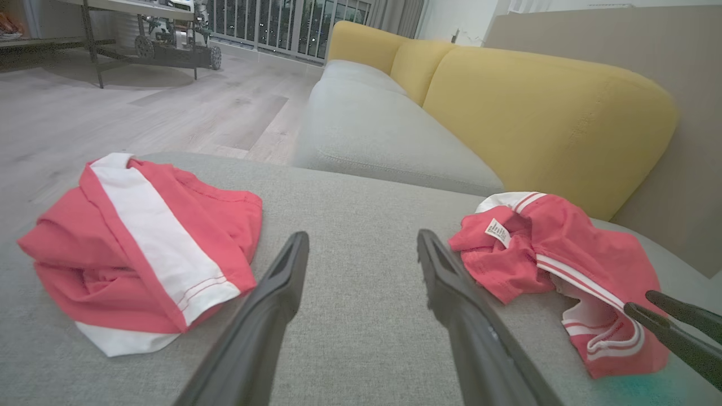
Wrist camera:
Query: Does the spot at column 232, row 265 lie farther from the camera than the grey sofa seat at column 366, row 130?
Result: no
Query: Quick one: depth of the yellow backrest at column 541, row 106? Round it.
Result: Roughly 73 centimeters from the viewpoint.
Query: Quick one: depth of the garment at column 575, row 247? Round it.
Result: 27 centimeters.
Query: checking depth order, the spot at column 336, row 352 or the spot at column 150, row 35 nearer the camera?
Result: That's the spot at column 336, row 352.
